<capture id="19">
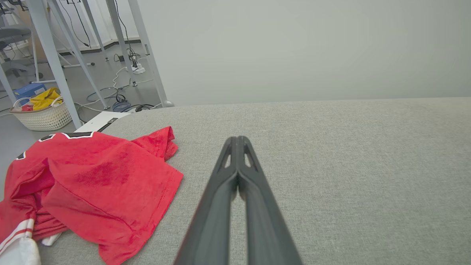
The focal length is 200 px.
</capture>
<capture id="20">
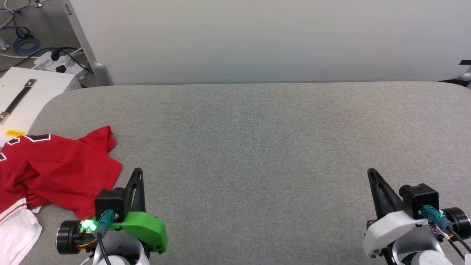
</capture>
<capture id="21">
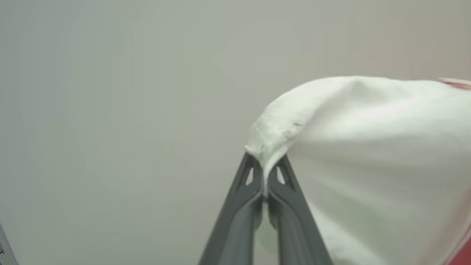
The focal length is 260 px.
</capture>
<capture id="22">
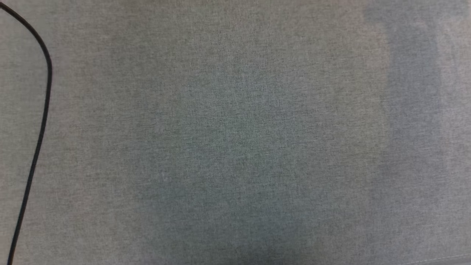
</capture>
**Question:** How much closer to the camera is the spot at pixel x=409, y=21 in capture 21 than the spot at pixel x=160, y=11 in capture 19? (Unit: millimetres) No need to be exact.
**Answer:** 311 mm.

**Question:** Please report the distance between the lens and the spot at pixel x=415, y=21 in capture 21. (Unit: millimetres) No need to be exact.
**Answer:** About 239 mm.

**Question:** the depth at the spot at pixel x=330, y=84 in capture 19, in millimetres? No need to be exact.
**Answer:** About 652 mm.

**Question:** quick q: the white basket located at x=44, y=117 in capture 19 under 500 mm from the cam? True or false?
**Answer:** False.

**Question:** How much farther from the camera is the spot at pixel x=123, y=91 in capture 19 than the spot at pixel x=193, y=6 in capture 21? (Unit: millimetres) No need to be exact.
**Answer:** 1221 mm.

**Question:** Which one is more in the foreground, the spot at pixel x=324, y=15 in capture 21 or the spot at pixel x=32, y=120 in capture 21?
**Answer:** The spot at pixel x=324, y=15 in capture 21.

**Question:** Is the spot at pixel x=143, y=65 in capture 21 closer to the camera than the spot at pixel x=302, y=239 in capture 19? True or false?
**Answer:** False.

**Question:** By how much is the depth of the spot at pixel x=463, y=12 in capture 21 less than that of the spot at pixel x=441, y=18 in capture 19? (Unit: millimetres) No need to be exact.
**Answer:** 271 mm.

